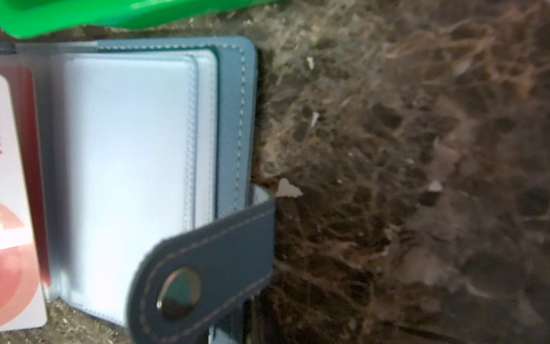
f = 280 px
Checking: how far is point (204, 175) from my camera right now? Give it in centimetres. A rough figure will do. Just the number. 9
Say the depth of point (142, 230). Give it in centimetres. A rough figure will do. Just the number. 9
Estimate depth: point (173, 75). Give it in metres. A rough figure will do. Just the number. 0.08
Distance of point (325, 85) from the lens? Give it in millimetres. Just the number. 83
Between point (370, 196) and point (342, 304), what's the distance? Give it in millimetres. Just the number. 33
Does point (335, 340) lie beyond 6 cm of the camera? Yes
